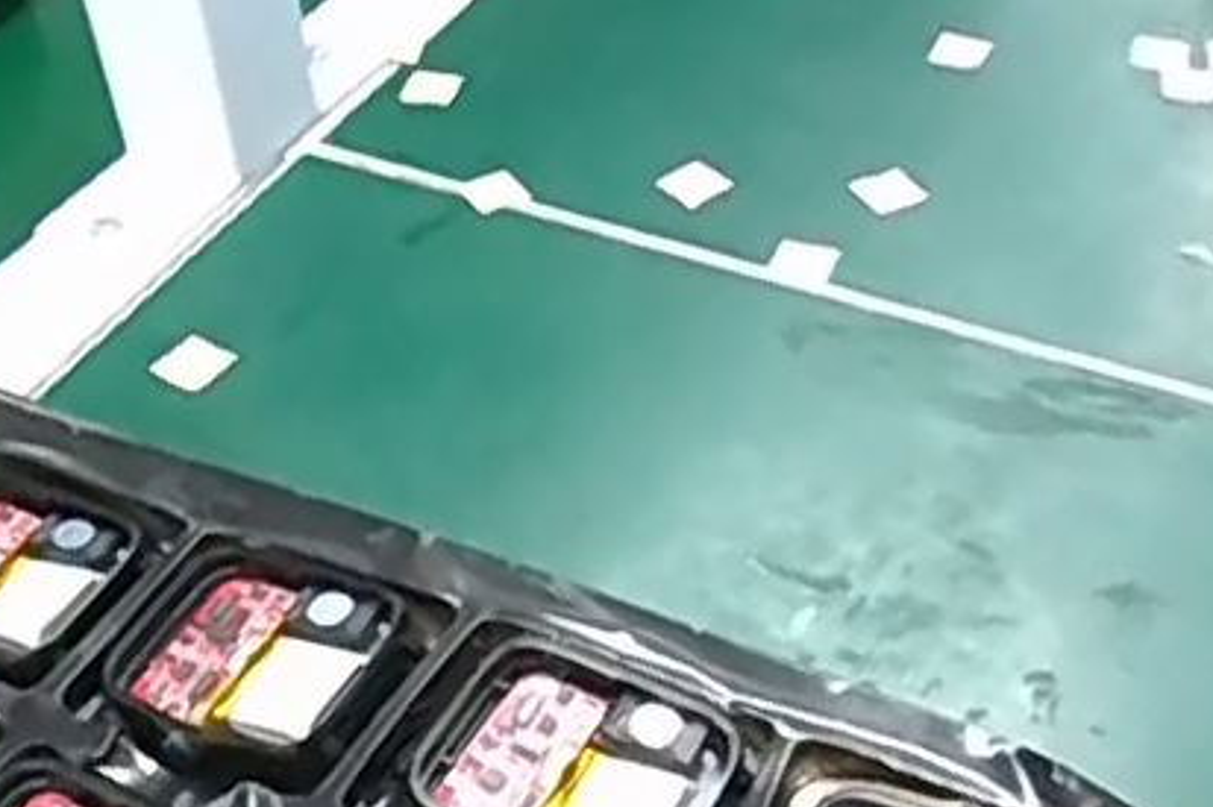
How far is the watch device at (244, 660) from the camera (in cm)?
27.8
